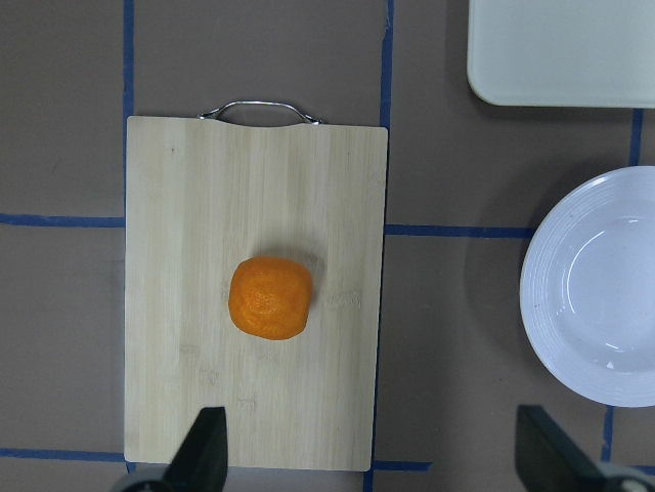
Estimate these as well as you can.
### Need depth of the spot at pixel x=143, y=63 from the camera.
Somewhere near 17.5 in.

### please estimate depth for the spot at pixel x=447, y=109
It's roughly 17.6 in from the lens.

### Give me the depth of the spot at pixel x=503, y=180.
That's 17.9 in.

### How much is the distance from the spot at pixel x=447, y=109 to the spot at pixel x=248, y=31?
Around 7.9 in, point to point.

